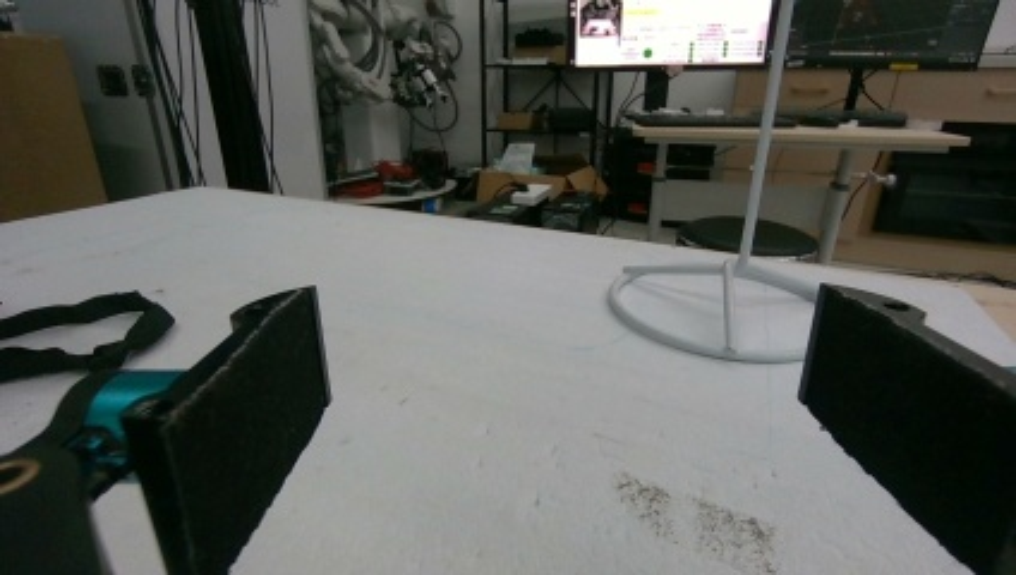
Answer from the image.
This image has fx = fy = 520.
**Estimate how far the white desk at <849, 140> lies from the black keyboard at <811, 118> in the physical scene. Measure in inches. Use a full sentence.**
The direct distance between the black keyboard at <811, 118> and the white desk at <849, 140> works out to 8.8 in.

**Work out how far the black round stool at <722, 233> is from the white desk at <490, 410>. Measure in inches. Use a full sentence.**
The segment joining the black round stool at <722, 233> and the white desk at <490, 410> has a length of 44.0 in.

